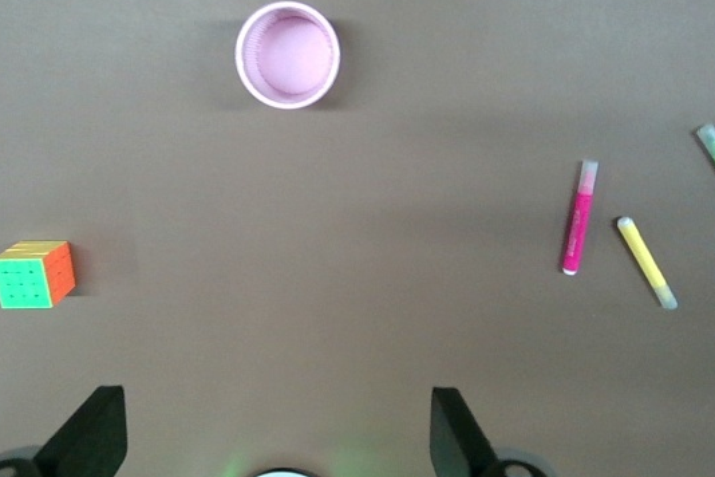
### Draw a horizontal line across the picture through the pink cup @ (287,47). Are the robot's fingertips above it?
no

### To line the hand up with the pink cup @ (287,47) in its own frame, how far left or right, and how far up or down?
left: 1.4 centimetres and up: 21.0 centimetres

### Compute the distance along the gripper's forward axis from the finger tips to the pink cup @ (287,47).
~38.8 centimetres

